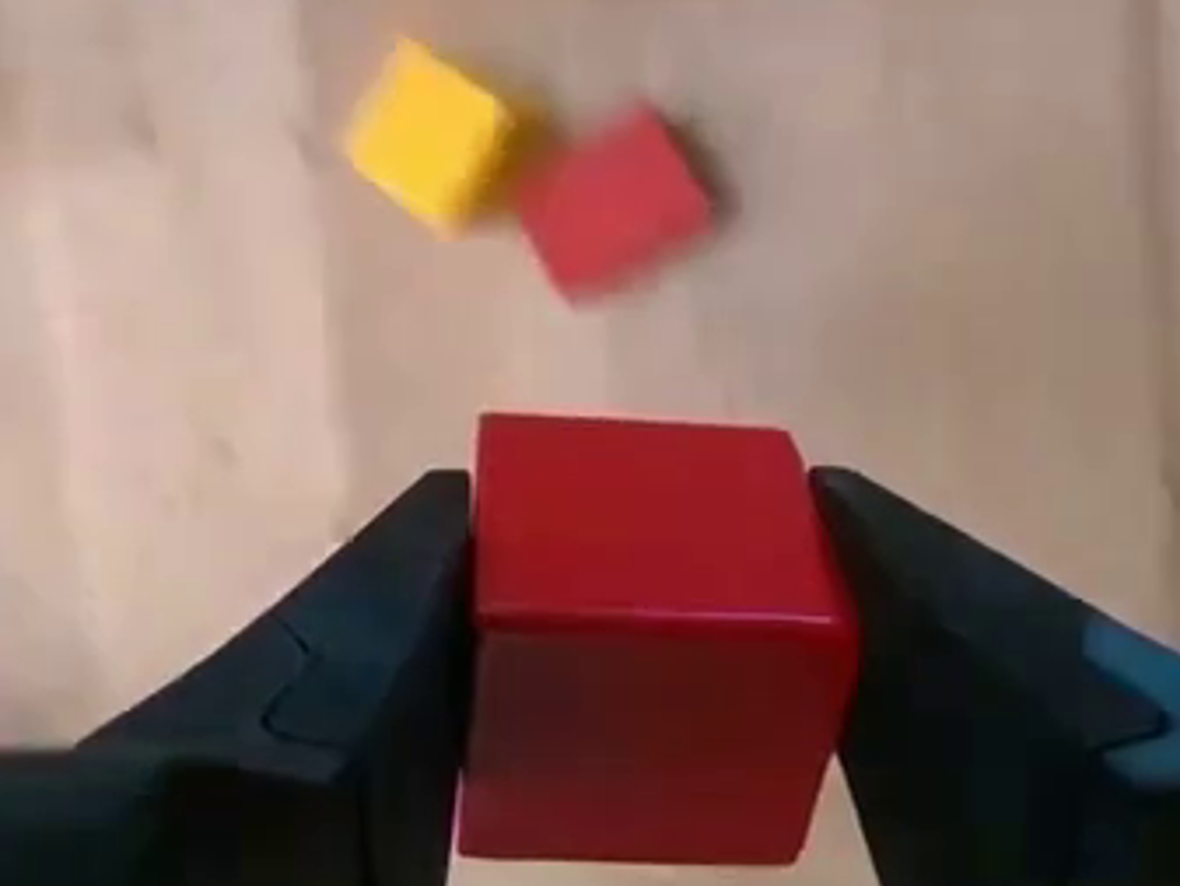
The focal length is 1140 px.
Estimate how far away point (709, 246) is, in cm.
25.8
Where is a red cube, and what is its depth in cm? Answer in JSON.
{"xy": [649, 632], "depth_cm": 8.5}
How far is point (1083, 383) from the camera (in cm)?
23.4
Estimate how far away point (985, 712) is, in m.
0.070
